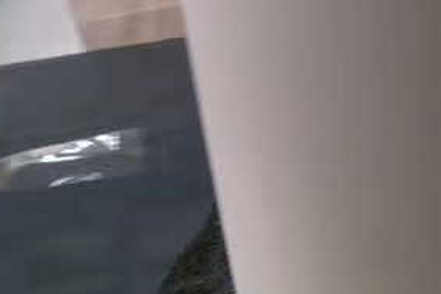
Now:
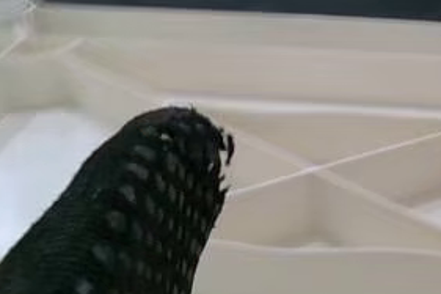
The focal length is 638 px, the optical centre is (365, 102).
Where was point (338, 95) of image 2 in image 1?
out of view
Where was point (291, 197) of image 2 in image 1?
out of view
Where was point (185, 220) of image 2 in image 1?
on the gripper
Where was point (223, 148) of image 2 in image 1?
on the gripper
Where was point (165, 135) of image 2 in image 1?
on the gripper
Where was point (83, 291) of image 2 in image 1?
on the gripper
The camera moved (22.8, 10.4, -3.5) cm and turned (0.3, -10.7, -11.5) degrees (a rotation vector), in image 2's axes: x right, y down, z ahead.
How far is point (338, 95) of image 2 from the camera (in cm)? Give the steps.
Match in image 1: out of view, so can't triangulate
Depth ≈ 36.7 cm
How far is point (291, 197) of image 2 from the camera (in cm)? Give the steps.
Match in image 1: out of view, so can't triangulate
Depth ≈ 26.5 cm
